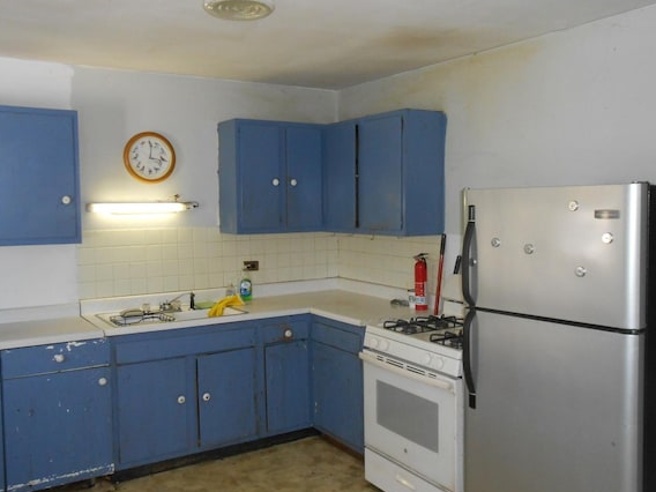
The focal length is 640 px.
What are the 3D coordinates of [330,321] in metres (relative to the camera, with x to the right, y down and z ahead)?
(0.02, 0.49, 4.15)

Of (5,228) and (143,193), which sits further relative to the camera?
(143,193)

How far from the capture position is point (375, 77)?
4.57 meters

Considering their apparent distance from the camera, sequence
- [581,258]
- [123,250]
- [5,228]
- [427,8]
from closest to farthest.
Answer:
1. [581,258]
2. [427,8]
3. [5,228]
4. [123,250]

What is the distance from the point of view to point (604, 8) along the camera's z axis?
2944 mm

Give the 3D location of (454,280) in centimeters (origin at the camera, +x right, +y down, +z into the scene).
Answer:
(80, 21, 403)

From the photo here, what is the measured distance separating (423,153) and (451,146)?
0.61ft

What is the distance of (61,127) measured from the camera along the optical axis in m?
3.73

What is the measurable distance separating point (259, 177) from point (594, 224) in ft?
8.36

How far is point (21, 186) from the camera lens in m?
3.64

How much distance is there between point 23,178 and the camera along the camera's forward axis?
3.64 m

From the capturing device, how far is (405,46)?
3.64 meters

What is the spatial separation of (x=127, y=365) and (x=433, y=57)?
2602 millimetres

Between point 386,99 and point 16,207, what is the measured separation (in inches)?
98.3

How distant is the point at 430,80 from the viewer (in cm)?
416

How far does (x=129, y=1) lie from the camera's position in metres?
2.77

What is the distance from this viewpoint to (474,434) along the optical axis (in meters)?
2.94

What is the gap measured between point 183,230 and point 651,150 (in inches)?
117

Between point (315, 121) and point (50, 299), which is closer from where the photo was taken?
point (50, 299)

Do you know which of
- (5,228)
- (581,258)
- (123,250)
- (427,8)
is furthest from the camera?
(123,250)

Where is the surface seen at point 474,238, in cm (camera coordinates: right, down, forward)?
(67, -3, 291)

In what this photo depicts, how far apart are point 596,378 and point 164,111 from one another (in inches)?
128

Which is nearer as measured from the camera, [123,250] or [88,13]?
[88,13]
